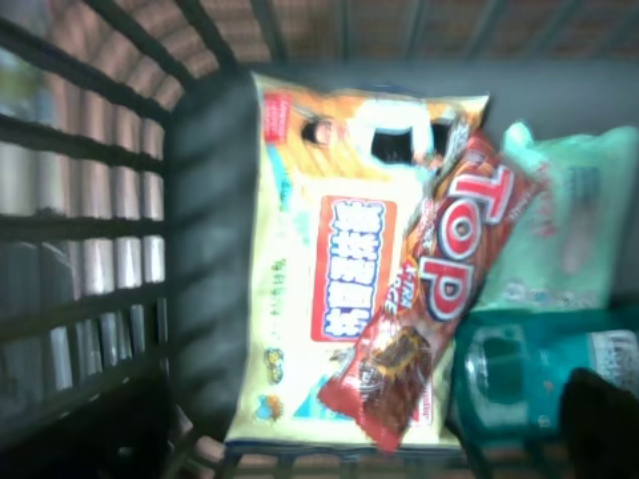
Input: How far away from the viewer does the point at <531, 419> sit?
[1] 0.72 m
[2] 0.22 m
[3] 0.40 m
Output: [2] 0.22 m
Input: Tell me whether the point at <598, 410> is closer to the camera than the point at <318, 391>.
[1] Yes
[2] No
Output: [1] Yes
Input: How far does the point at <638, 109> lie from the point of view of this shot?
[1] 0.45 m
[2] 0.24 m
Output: [2] 0.24 m
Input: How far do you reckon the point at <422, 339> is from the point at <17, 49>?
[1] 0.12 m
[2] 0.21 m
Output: [2] 0.21 m
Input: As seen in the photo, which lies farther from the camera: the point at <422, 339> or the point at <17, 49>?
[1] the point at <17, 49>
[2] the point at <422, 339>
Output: [2] the point at <422, 339>
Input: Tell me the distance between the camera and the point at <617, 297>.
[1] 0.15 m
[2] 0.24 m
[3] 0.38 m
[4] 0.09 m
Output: [2] 0.24 m
